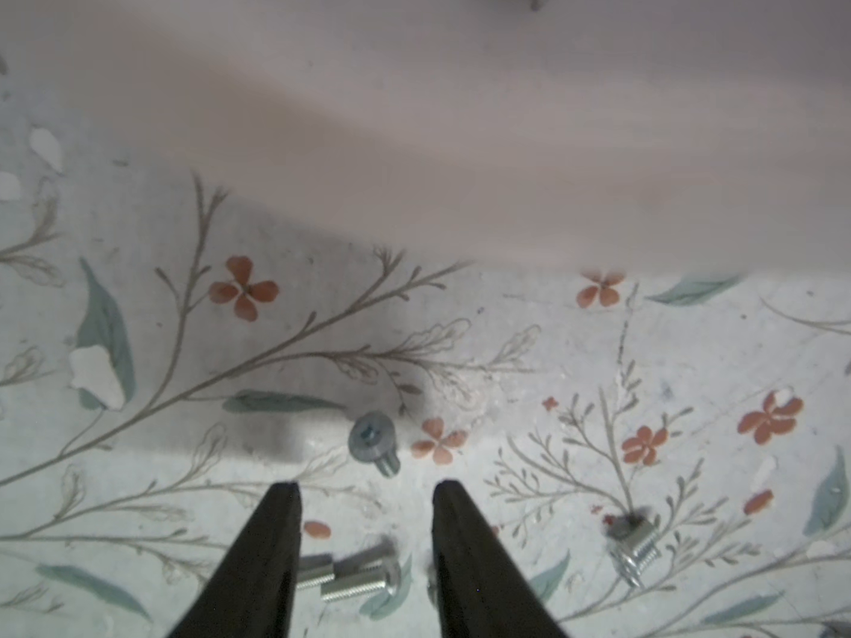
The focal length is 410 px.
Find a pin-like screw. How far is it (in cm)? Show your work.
Position in the image: (632, 536)
Opposite edges: (618, 570), (647, 520)
Size in pixels = √((647 − 618)² + (570 − 520)²) = 58 px
Physical size ≈ 1.8 cm
Depth = focal length × physical size ÷ size in pixels = 410 × 1.8 ÷ 58 = 12.7 cm
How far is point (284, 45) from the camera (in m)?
0.07
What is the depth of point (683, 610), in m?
0.13
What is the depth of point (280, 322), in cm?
9.2
